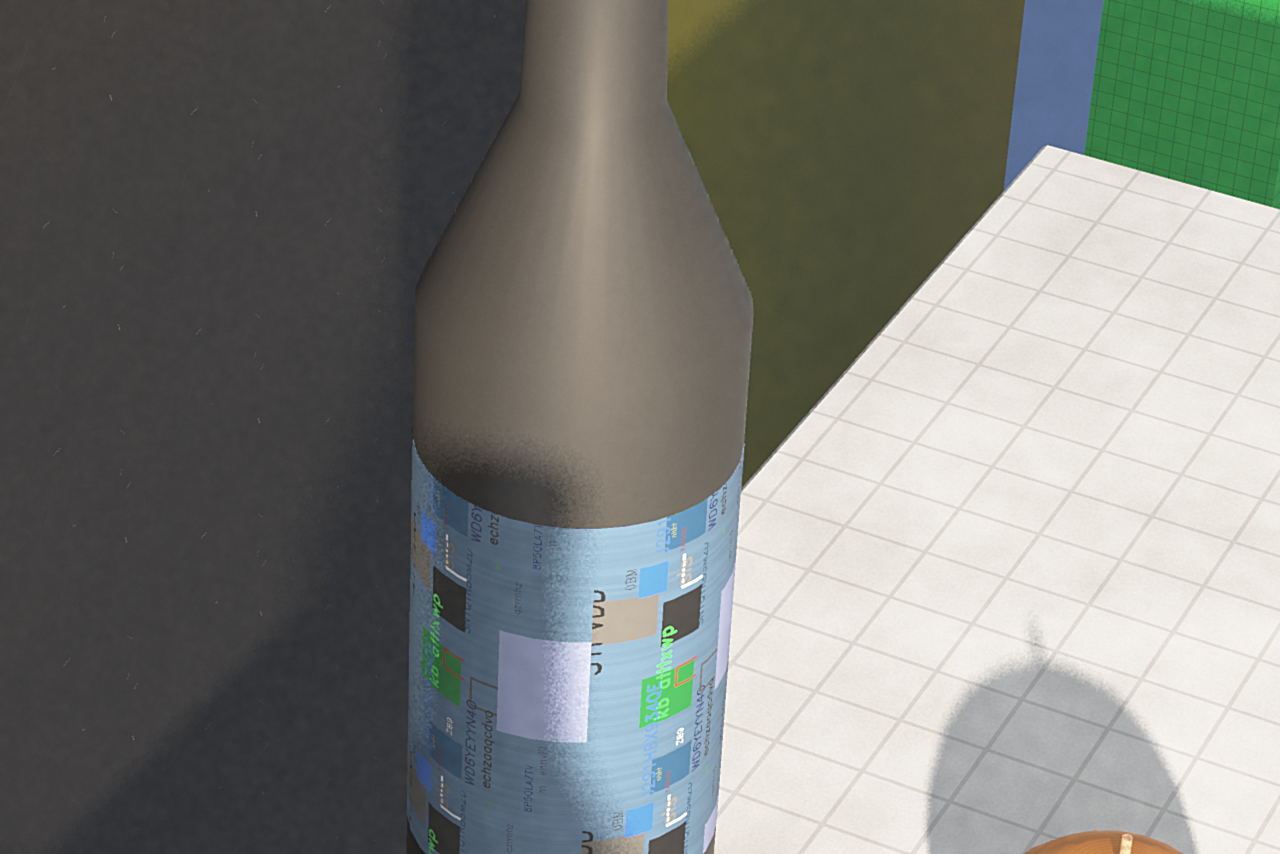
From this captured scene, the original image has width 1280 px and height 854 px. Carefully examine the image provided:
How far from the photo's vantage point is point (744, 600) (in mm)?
1078

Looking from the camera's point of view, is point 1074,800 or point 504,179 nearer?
point 504,179

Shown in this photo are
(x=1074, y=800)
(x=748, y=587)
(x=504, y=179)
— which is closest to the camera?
(x=504, y=179)

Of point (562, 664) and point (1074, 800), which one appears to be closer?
point (562, 664)

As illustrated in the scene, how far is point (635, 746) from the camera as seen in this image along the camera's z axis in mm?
881

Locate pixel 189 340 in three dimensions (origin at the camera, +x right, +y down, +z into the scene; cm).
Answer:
(-14.4, -2.8, 122.1)

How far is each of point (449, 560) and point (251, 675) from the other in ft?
1.585

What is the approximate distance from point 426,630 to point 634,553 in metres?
0.062

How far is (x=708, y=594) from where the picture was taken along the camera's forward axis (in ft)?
2.864

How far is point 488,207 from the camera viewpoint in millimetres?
827

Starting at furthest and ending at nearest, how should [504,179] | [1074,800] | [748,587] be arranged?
1. [748,587]
2. [1074,800]
3. [504,179]

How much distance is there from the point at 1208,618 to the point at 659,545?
279 millimetres

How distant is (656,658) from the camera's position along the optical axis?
2.853 feet

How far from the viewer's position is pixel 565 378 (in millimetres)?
823

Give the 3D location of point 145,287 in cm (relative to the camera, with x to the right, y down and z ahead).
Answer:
(-15.4, -4.3, 118.5)

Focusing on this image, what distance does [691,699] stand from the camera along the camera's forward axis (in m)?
0.886

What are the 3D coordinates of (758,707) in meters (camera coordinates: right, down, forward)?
(0.032, 0.076, 1.037)

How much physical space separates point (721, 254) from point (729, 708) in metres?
0.227

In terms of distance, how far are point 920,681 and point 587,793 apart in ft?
0.619

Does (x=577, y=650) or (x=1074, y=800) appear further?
(x=1074, y=800)

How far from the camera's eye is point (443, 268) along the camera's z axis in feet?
2.755

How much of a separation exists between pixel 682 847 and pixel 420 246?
1.590 feet

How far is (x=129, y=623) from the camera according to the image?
1.240 meters
